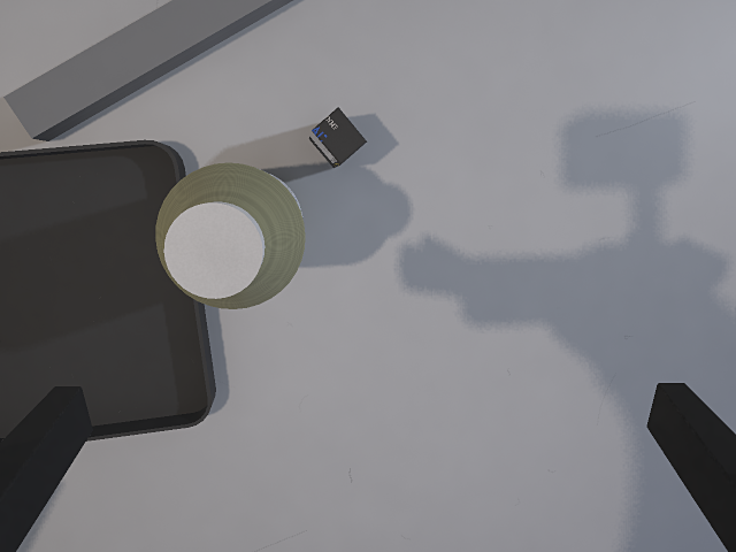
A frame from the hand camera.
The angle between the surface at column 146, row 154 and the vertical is 90°.
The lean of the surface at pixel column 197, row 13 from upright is 90°.
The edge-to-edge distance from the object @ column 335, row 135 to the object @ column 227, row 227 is 3 cm.
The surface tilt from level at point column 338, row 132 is 0°.
